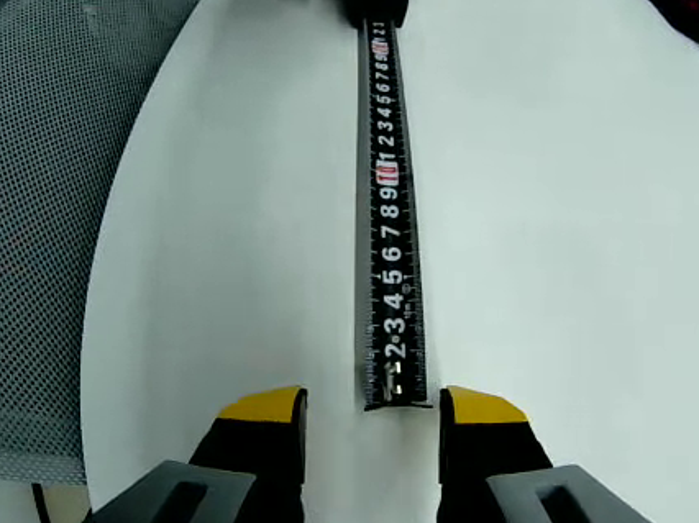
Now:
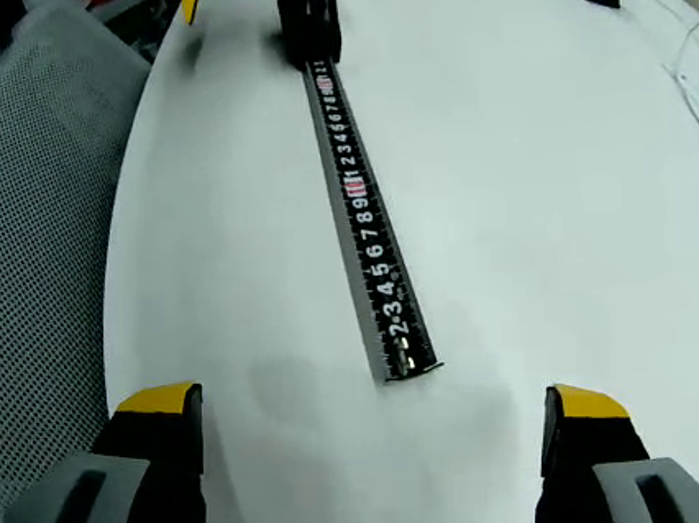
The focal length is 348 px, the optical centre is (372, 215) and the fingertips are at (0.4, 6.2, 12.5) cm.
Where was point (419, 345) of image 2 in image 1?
[412, 374]
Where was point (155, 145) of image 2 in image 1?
[187, 79]
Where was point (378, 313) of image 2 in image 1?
[376, 328]
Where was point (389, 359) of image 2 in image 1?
[376, 382]
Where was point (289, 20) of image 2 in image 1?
out of view
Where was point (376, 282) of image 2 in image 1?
[384, 291]
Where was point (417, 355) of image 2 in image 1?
[407, 385]
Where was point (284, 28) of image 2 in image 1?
out of view
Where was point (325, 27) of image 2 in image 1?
out of view
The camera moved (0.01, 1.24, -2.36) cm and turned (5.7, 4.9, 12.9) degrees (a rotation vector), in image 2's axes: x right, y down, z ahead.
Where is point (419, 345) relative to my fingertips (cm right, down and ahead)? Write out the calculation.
Same point in image 1: (412, 374)
Lens distortion: small
With the camera's turn undone = (412, 374) rotated by (-5.7, -4.9, -12.9) degrees = (423, 405)
Disparity in y = 405 − 345 = 60 px
Pixels from centre = 405 − 215 = 190 px
Depth = (focal length × move down − pixels from centre × move ahead) ÷ disparity = (348 × 1.24 − 190 × (-2.36)) ÷ 60 = (431.52 − (-448.4)) ÷ 60 = 879.92 ÷ 60 = 14.7 cm
Right of the camera ≈ 2.1 cm
Down from the camera ≈ 5.8 cm
Offset = (right, down, depth) − fingertips = (2.1, 5.8, 14.7) − (0.4, 6.2, 12.5) = (1.7, -0.4, 2.2) cm
If I closed now, would that point be between the fingertips? no
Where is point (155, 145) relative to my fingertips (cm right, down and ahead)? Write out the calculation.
Same point in image 1: (187, 79)
Lens distortion: too large to triangulate
Estimated depth ≈ 23.2 cm
Right of the camera ≈ -17.2 cm
Down from the camera ≈ -5.6 cm
Offset = (right, down, depth) − fingertips = (-17.2, -5.6, 23.2) − (0.4, 6.2, 12.5) = (-17.6, -11.8, 10.7) cm
If I closed now, would that point be between the fingertips? no
